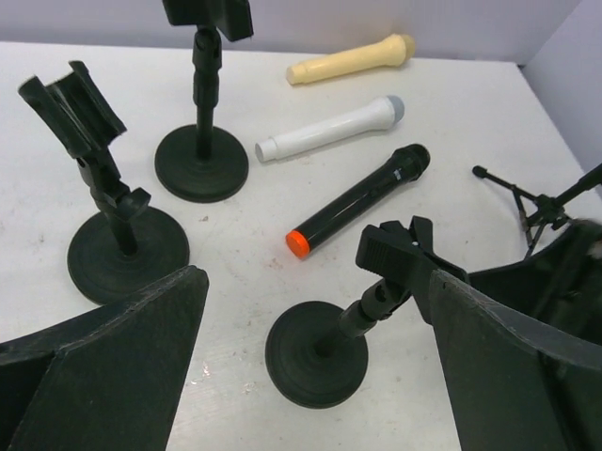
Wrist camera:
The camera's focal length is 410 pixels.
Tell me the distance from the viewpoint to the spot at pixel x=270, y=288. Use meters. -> 0.457 meters.
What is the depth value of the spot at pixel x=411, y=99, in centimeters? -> 66.5 centimeters.
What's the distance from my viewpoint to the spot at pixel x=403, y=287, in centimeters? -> 25.0 centimeters.
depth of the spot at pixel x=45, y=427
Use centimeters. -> 7.1 centimeters.
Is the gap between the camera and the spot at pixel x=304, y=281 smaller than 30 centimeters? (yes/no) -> No.
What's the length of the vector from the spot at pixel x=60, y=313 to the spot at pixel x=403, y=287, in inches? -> 13.0 inches.
